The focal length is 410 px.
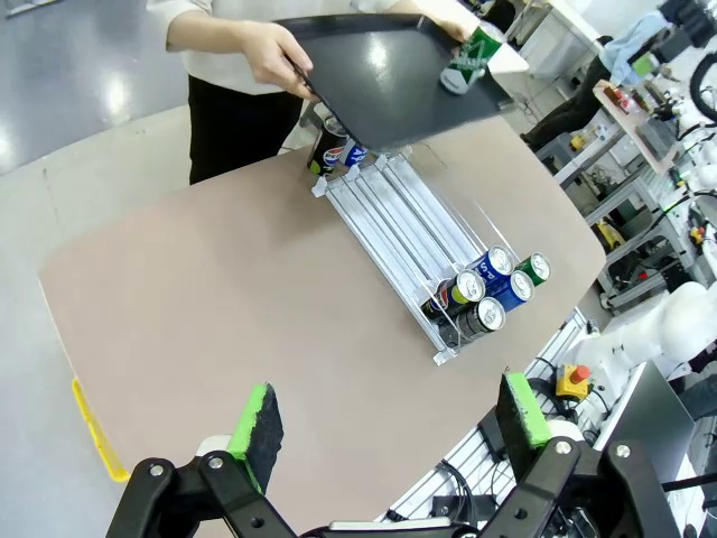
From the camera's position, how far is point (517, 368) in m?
0.721

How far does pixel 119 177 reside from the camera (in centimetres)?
148.0

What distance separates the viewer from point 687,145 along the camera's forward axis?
7.255ft

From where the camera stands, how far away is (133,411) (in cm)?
46.1

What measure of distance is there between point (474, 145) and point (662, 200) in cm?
161.5

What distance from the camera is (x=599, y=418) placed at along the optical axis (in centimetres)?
91.9

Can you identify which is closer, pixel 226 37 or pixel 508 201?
pixel 226 37

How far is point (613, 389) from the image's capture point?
2.922 feet

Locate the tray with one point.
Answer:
(381, 79)

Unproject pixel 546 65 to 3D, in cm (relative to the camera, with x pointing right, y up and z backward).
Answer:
(182.2, 202.1, -327.8)

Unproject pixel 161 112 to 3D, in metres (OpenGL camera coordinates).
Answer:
(-0.949, 0.782, -1.701)

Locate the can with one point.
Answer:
[471,57]

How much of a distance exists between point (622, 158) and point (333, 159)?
3.623 meters

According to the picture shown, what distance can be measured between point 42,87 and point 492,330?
2319 millimetres

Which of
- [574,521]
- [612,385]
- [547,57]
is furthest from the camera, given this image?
[547,57]

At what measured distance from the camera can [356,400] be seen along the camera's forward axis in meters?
0.586

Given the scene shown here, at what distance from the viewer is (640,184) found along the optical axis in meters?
1.774

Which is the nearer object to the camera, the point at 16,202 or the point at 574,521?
the point at 574,521

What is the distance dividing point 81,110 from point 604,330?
3.194m
